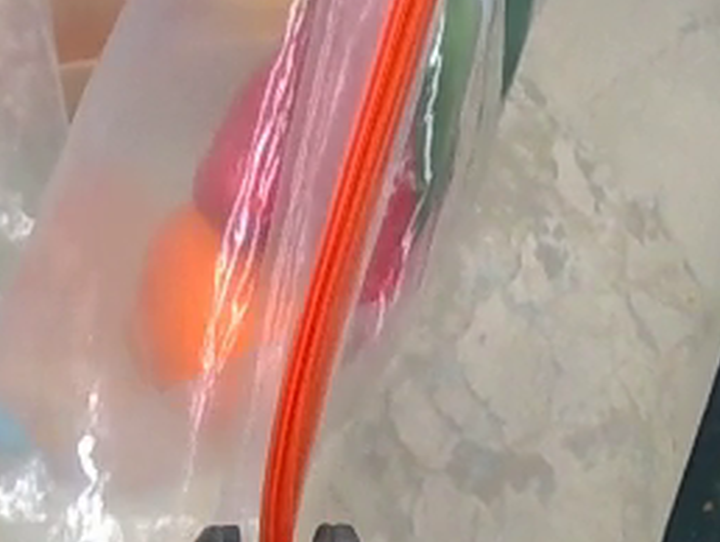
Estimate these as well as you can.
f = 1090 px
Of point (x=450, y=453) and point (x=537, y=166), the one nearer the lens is point (x=450, y=453).
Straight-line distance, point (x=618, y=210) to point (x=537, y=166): 0.048 meters.
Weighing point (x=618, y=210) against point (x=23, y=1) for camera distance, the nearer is point (x=23, y=1).
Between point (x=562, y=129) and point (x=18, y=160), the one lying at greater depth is point (x=562, y=129).
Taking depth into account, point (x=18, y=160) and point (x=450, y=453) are 0.216 meters apart.
